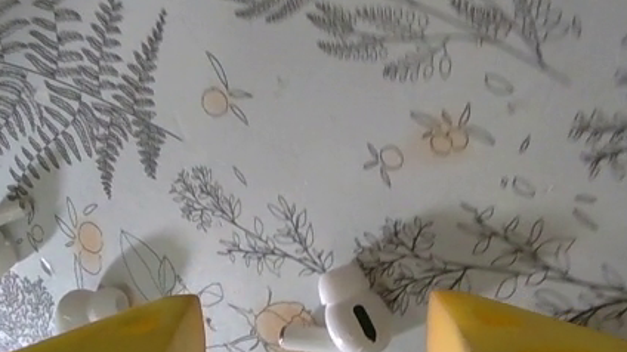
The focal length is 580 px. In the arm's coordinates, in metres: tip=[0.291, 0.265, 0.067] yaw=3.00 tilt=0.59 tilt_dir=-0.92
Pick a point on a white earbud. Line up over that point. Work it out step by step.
White earbud: pixel (349, 317)
Going straight down, the gripper lands at: (406, 239)
Gap right in the image ≈ -0.011 m
Gap up in the image ≈ -0.018 m
Image right, in the arm's axes = (cos(yaw), sin(yaw)) = (cos(3.00), sin(3.00)) = (-0.990, 0.141)
Image up, in the arm's axes = (-sin(yaw), cos(yaw)) = (-0.141, -0.990)
Move = gap right × image right + gap up × image up = -0.011 × (-0.990, 0.141) + (-0.018) × (-0.141, -0.990) = (0.013, 0.016) m
Target = tip + move = (0.291, 0.265) + (0.013, 0.016) = (0.304, 0.281) m
Distance to move = √(0.013² + 0.016²) = 0.021 m
Already lined up (within 0.02 m)? 0.021 ≥ 0.02, so no
